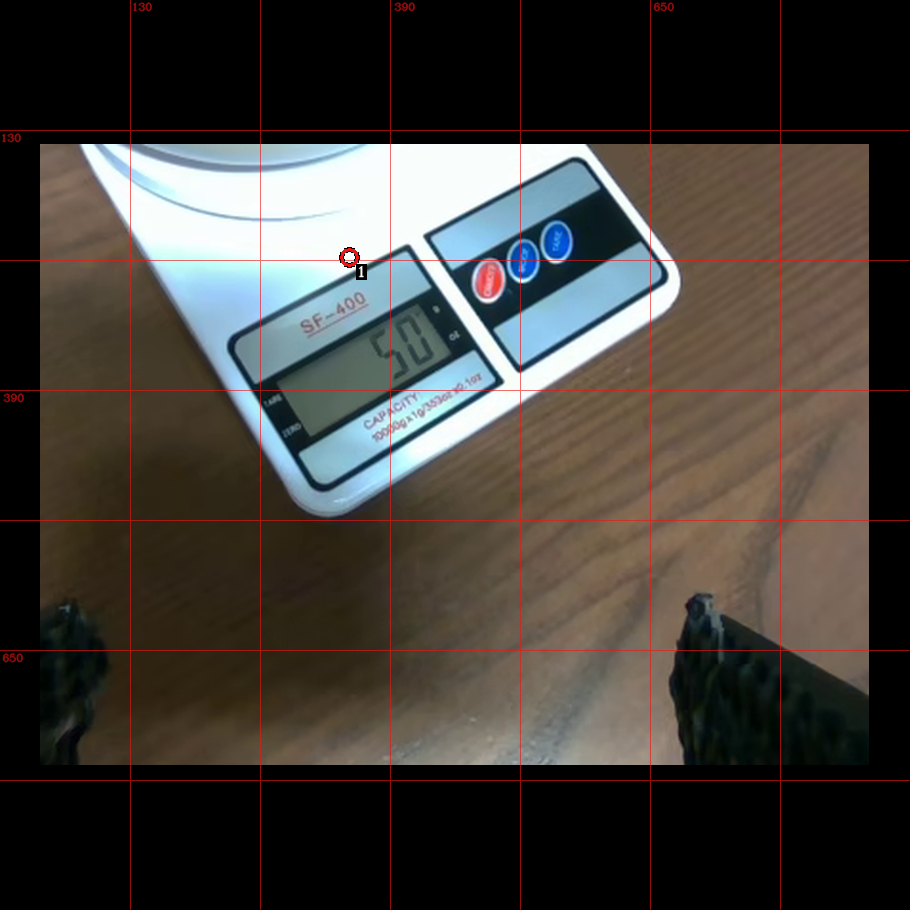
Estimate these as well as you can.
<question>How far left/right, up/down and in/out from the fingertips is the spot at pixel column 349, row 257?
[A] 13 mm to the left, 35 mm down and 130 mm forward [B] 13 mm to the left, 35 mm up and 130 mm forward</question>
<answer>[B] 13 mm to the left, 35 mm up and 130 mm forward</answer>
